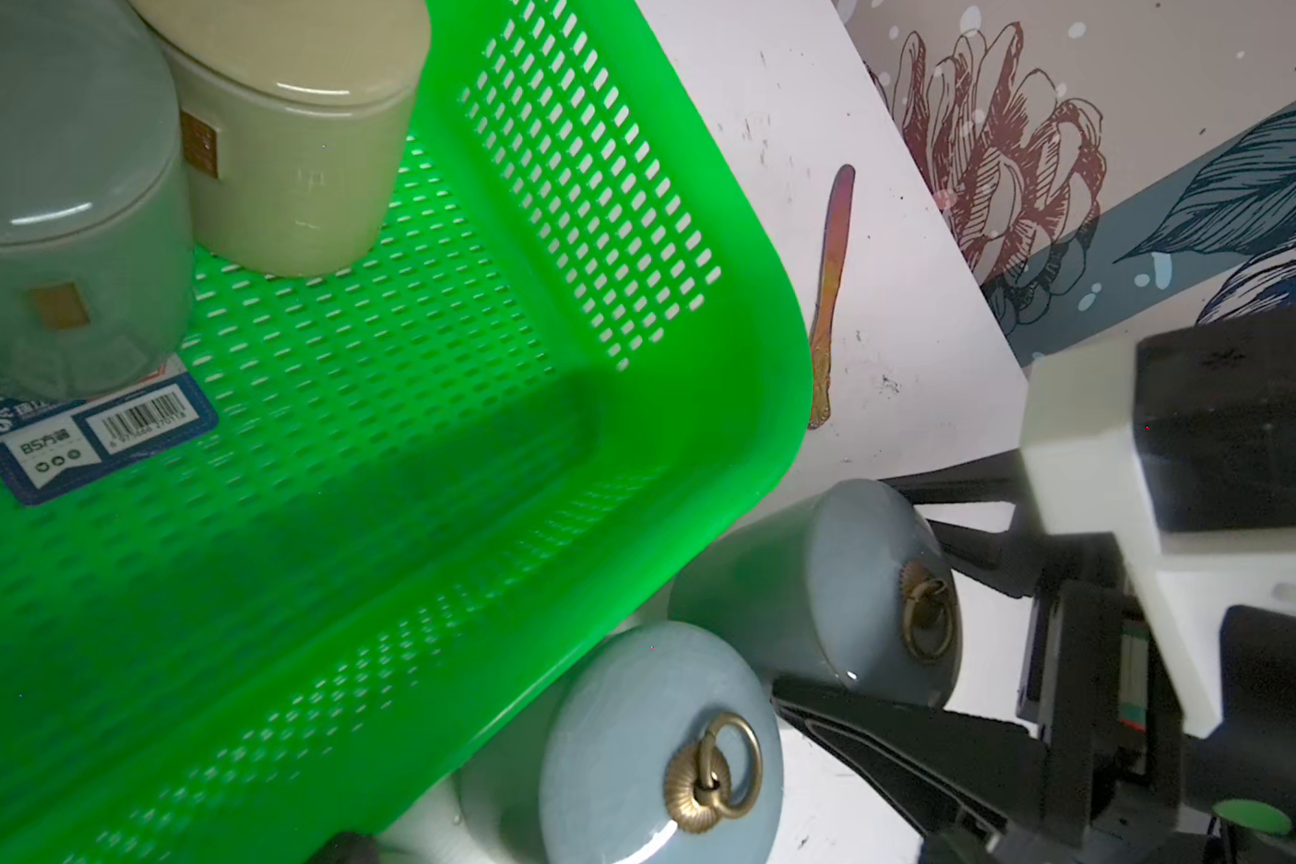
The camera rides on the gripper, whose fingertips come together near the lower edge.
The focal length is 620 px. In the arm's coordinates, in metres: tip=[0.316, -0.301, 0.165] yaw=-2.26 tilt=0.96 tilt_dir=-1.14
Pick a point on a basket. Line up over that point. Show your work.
Basket: at (167, 673)
Spot straight below the gripper: (421, 796)
Error right in the image ~ -0.079 m
Error up in the image ~ 0.035 m
Image right, in the arm's axes = (cos(yaw), sin(yaw)) = (cos(-2.26), sin(-2.26)) = (-0.636, -0.772)
Image up, in the arm's axes = (-sin(yaw), cos(yaw)) = (0.772, -0.636)
Move = error right * image right + error up * image up = -0.079 * (-0.636, -0.772) + 0.035 * (0.772, -0.636) = (0.077, 0.039) m
Target = tip + move = (0.316, -0.301) + (0.077, 0.039) = (0.393, -0.262) m
Length of the move = sqrt(0.077**2 + 0.039**2) = 0.086 m
Lined up before the move (within 0.02 m)? 0.086 >= 0.02, so no
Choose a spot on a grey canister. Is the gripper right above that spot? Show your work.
Grey canister: at (825, 589)
Spot straight below the gripper: (421, 796)
Error right in the image ~ 0.092 m
Error up in the image ~ 0.059 m
Image right, in the arm's axes = (cos(yaw), sin(yaw)) = (cos(-2.26), sin(-2.26)) = (-0.636, -0.772)
Image up, in the arm's axes = (-sin(yaw), cos(yaw)) = (0.772, -0.636)
Move = error right * image right + error up * image up = 0.092 * (-0.636, -0.772) + 0.059 * (0.772, -0.636) = (-0.013, -0.109) m
Target = tip + move = (0.316, -0.301) + (-0.013, -0.109) = (0.303, -0.410) m
Length of the move = sqrt((-0.013)**2 + (-0.109)**2) = 0.110 m
Lined up (within 0.02 m)? 0.110 >= 0.02, so no
